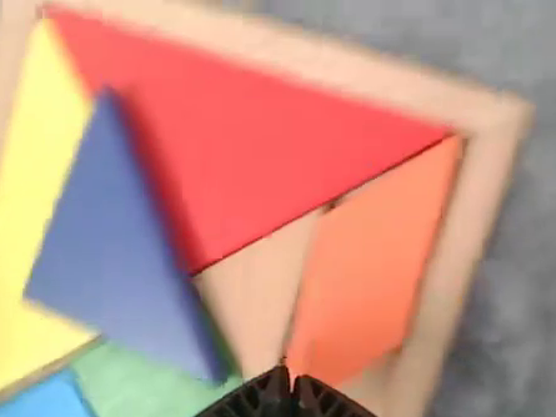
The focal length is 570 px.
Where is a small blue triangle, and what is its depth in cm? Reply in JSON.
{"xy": [106, 272], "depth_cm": 12.7}
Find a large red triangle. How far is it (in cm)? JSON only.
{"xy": [245, 147], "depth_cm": 12.9}
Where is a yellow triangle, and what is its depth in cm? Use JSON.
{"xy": [6, 338], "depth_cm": 13.8}
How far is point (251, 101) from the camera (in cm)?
12.8
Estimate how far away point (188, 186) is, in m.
0.130
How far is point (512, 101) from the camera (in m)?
0.124
